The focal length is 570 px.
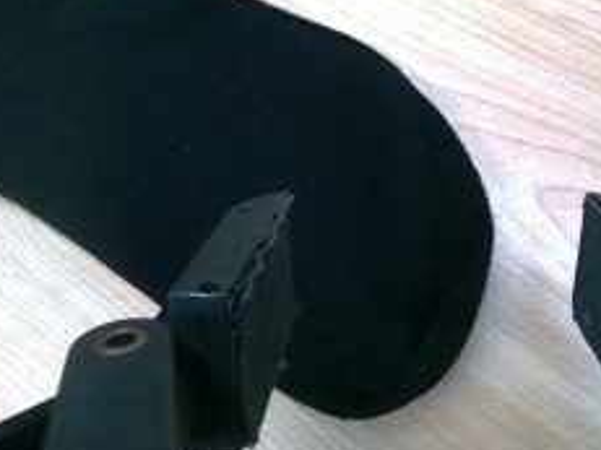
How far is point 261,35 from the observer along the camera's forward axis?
0.166 metres

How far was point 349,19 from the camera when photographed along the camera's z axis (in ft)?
0.529

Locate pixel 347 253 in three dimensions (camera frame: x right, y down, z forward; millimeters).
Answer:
(12, 7, 144)

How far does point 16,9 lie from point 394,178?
136 millimetres

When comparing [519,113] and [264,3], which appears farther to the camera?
[264,3]

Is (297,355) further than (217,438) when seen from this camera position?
Yes

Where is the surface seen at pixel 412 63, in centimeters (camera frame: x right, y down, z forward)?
(3.1, -4.5, 15.3)

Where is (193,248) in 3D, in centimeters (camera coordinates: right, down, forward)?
(-2.7, 0.6, 15.5)

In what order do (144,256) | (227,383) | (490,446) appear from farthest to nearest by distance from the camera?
(144,256) > (490,446) > (227,383)

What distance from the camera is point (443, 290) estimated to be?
136mm

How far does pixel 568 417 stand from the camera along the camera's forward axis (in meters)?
0.124

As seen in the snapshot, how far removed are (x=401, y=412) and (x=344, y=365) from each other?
0.017 meters

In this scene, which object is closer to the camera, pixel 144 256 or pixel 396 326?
pixel 396 326

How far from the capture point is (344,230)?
145mm

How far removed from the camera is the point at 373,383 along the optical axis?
136 millimetres

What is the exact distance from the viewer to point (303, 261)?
5.71 inches

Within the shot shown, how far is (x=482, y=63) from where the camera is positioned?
0.147 meters

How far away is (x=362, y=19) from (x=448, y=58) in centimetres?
2.8

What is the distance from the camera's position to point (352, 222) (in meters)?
0.145

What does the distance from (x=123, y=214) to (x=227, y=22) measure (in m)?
0.063

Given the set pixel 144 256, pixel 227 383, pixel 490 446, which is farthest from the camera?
pixel 144 256

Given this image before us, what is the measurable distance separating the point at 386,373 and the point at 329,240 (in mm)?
36

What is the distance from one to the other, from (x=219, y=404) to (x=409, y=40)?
116mm
